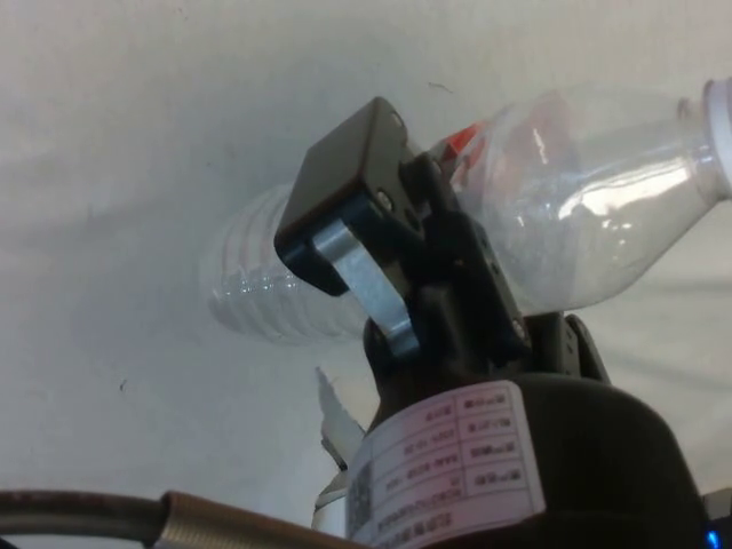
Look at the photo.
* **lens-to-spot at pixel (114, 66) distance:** 37.4 centimetres
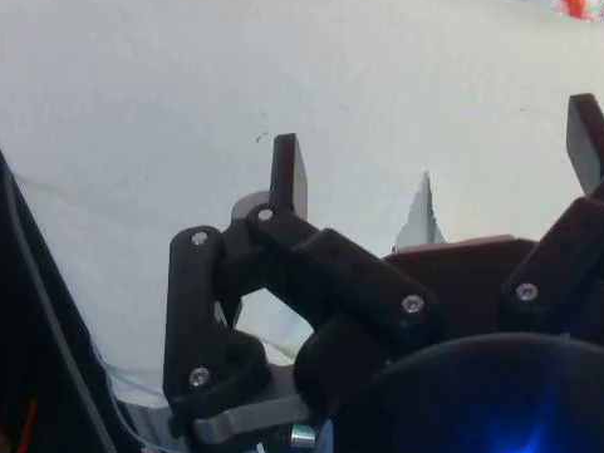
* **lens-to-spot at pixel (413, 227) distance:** 74.1 centimetres
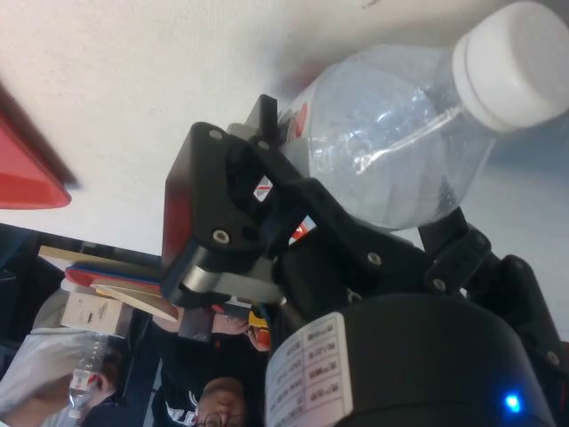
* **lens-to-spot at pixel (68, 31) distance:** 23.0 centimetres
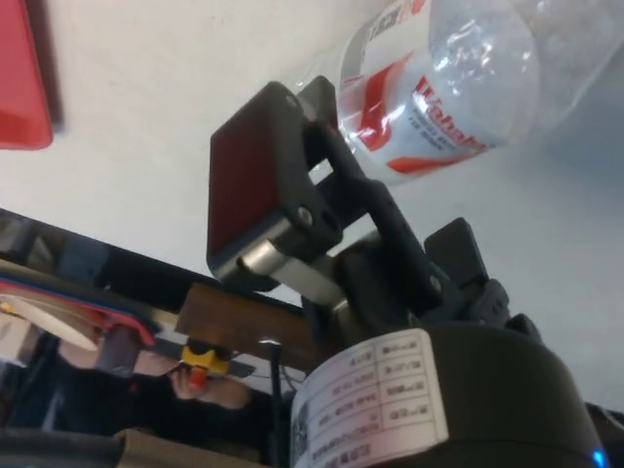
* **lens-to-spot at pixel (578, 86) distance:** 19.7 centimetres
